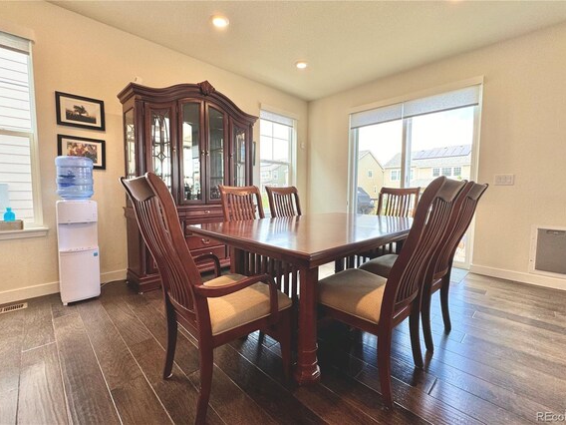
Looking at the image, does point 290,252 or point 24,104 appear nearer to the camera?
point 290,252

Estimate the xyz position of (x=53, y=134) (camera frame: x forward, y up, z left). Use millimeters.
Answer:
(2415, 719, 2114)

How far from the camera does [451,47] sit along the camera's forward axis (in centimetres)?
298

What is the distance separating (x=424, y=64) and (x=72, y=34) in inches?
153

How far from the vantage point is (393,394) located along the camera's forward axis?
1273 mm

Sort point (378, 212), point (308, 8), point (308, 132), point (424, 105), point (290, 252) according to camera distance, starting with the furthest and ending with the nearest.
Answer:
point (308, 132) → point (424, 105) → point (378, 212) → point (308, 8) → point (290, 252)

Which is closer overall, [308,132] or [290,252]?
[290,252]

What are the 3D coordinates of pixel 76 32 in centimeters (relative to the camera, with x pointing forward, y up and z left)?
(247, 169, 195)

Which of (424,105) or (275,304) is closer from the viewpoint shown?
(275,304)

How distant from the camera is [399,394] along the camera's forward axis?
49.9 inches

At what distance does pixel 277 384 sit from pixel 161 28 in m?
3.27

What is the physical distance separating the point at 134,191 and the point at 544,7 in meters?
3.62

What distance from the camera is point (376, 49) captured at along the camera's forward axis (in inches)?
118

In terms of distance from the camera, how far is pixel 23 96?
2340 millimetres

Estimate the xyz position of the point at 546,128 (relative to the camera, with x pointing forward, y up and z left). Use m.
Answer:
(2.67, 0.85, -2.67)

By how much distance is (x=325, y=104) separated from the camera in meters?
4.58

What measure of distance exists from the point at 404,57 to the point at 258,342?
11.5 feet

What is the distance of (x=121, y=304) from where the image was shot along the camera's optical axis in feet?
7.35

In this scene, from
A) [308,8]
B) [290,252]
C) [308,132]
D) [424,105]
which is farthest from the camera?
[308,132]

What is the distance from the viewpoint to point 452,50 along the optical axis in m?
3.04

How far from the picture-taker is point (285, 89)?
427 cm

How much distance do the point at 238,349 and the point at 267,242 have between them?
2.77 ft

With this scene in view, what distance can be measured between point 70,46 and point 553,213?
4.98 metres
